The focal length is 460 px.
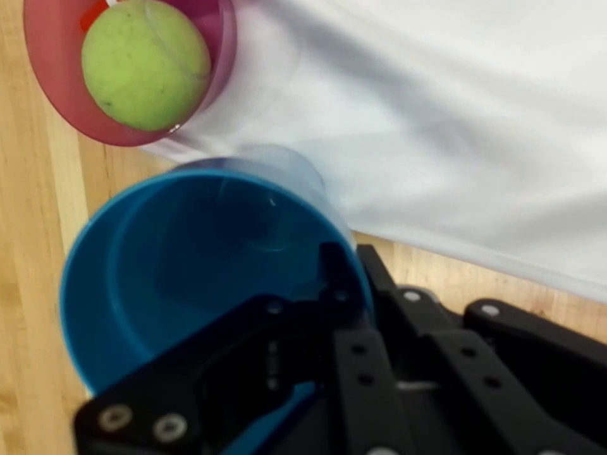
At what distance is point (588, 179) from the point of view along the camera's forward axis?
23.0 centimetres

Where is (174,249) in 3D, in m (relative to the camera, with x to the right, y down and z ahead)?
(-0.056, 0.010, 0.199)

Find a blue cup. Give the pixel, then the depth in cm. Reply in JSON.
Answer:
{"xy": [192, 253], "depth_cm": 21.2}

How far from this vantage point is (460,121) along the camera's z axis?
24.0 centimetres

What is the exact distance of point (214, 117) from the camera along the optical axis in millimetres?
271

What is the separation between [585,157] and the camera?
229mm

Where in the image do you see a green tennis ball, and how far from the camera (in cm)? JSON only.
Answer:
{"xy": [146, 63], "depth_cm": 20.1}

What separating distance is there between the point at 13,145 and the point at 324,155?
0.750 ft

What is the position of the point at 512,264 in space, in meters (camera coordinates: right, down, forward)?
(0.107, 0.019, 0.247)

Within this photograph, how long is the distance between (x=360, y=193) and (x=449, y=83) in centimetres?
7.1

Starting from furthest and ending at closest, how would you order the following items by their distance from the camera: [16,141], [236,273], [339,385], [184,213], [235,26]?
1. [16,141]
2. [235,26]
3. [236,273]
4. [184,213]
5. [339,385]

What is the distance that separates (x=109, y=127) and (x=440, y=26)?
177 mm

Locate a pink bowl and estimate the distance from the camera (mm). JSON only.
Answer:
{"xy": [60, 70], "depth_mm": 239}

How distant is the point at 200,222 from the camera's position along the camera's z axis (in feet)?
0.714

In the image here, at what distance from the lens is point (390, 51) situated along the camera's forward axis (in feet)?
0.789

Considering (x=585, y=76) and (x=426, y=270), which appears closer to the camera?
(x=585, y=76)

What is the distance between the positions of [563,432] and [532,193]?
183mm

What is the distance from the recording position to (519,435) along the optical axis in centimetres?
7.5

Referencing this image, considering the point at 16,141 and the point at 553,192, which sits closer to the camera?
the point at 553,192

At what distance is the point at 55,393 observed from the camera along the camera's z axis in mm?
365
